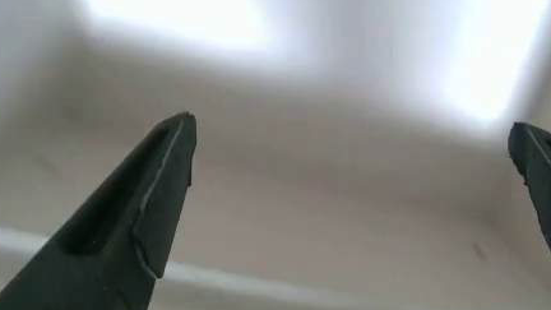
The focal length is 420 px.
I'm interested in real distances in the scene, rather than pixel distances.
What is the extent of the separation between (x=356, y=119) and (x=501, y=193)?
5.20 inches

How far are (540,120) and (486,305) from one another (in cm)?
14.3

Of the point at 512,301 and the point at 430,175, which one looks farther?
the point at 430,175

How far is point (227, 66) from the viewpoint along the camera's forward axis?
30.3 cm

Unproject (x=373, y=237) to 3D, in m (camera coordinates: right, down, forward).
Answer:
(0.067, 0.057, 0.282)

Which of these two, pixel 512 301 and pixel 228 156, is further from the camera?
pixel 228 156

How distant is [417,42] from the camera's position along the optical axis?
0.292 m

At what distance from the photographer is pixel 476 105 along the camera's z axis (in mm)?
305

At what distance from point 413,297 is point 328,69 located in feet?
0.539

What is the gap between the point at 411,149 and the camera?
32.0cm

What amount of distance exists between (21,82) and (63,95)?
0.155ft

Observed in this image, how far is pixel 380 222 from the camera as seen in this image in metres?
0.303

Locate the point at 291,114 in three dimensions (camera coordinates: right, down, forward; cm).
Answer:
(1.3, -3.1, 31.3)

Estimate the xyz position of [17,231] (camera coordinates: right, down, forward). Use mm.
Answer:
(-115, 34, 204)

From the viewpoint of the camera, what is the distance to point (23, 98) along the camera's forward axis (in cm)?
24.9

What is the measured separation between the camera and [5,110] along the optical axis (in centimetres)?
23.5

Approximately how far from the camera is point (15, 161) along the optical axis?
9.83 inches

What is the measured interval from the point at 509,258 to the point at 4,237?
0.297 meters

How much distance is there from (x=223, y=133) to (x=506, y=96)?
218 mm

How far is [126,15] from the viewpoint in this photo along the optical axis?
0.960 feet
